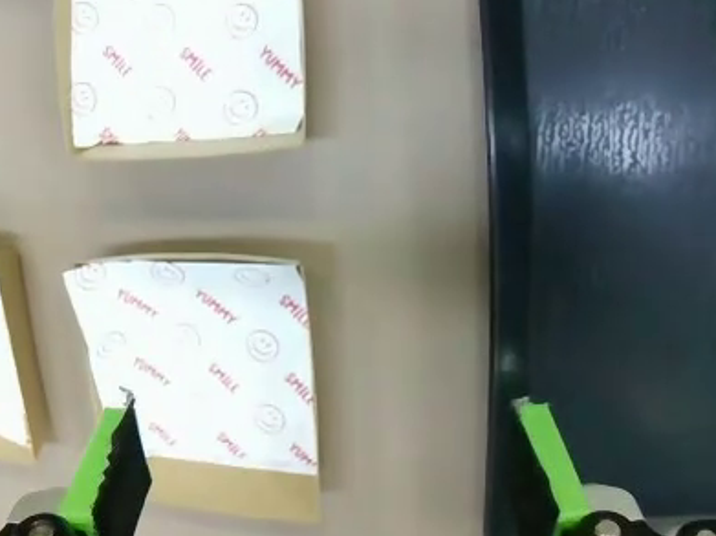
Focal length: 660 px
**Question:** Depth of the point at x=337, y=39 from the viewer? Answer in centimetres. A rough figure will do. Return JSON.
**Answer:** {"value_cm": 31}

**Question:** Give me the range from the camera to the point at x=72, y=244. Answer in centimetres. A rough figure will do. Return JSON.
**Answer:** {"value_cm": 36}

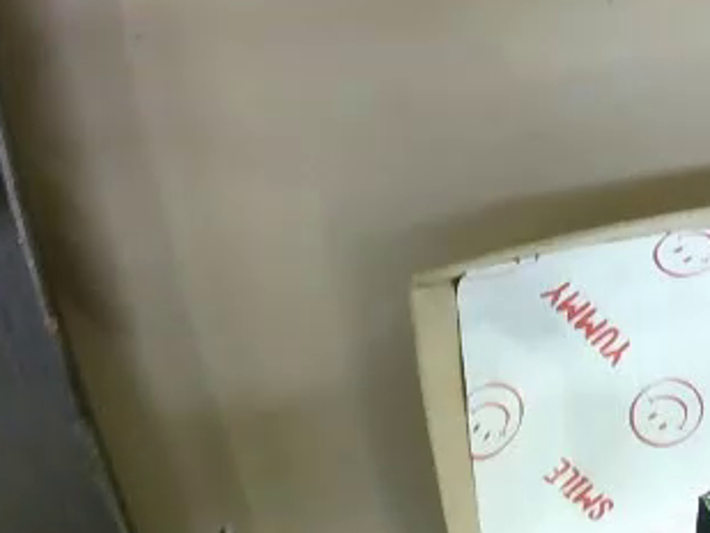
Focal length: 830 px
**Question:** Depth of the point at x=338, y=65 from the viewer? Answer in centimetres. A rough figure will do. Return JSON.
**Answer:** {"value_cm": 18}

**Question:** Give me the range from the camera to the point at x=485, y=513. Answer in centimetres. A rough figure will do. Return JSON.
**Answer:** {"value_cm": 20}

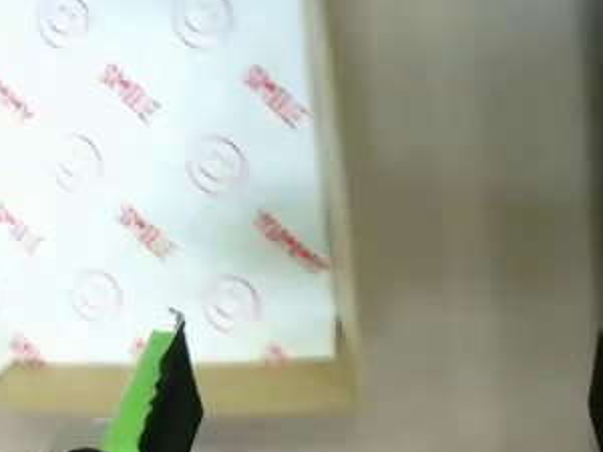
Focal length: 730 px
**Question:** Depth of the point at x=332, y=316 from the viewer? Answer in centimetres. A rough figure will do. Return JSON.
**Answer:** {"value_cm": 23}

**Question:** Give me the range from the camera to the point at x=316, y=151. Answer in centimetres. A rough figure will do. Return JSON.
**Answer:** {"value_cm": 21}

